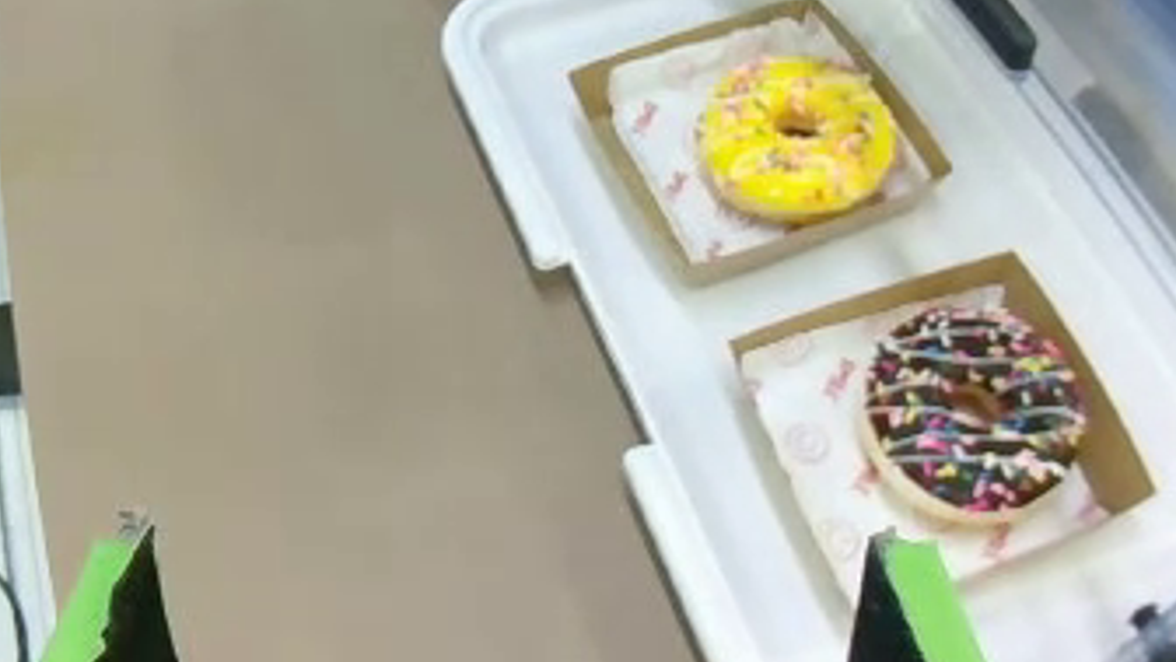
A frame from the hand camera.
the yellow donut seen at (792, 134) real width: 9.3 centimetres.
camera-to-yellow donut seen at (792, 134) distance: 59.2 centimetres.
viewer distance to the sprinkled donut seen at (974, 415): 47.5 centimetres.
